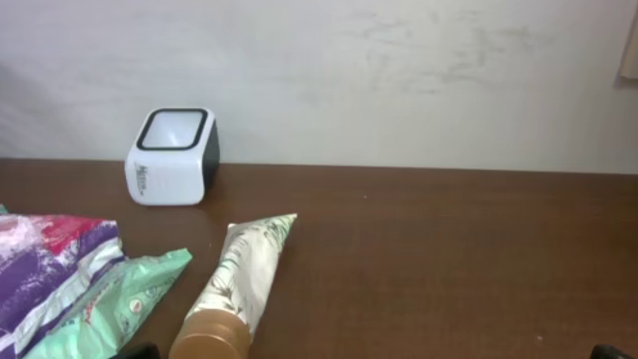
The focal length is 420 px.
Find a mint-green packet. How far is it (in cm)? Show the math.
Position in the image: (97, 330)
Edges: (81, 302), (123, 344)
Size in the image = √((123 − 81)² + (344 − 302)²) = 59 px
Real size ≈ 4.3 cm
Distance = focal length × real size / size in the image = 420 × 4.3 / 59 = 30.6 cm
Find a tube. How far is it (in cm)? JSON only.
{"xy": [211, 344], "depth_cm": 26.8}
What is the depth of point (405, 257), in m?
0.429
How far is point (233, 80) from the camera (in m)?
0.573
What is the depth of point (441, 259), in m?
0.429
